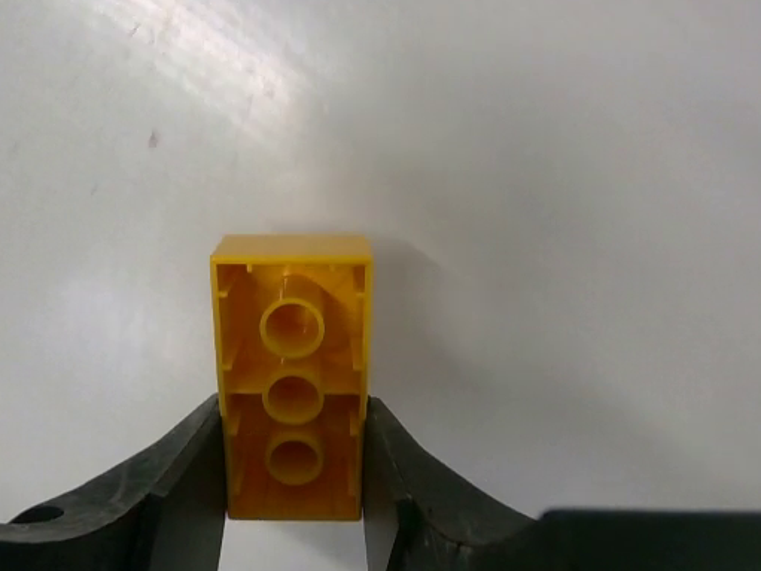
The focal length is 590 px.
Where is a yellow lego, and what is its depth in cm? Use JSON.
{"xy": [291, 292], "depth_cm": 12.3}
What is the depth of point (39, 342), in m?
0.175
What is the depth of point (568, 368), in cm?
17.3
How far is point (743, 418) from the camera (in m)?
0.177
